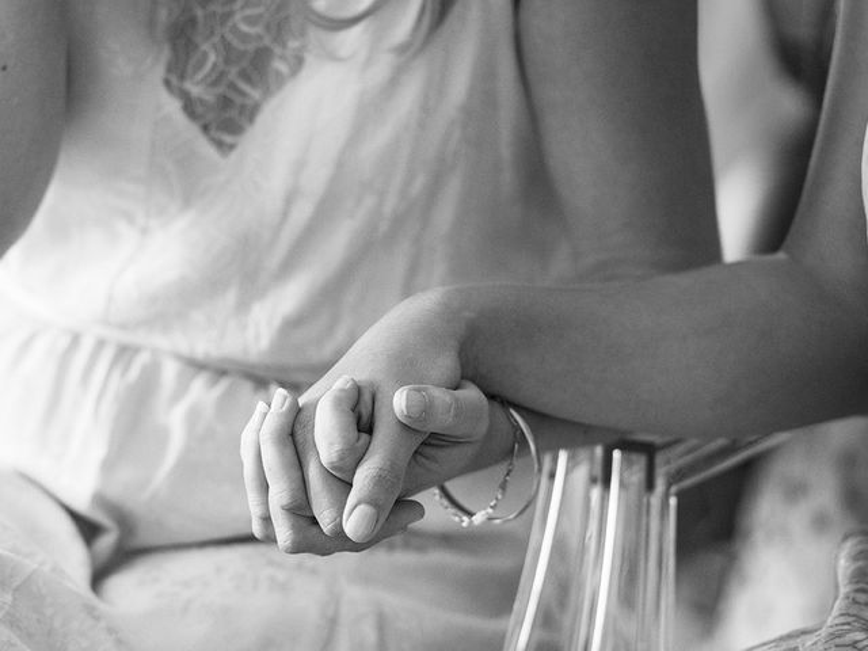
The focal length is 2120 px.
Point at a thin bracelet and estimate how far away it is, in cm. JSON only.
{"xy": [501, 491], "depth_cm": 93.1}
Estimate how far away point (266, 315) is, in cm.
104.0
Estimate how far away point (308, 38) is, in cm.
100.8
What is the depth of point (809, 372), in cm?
97.8
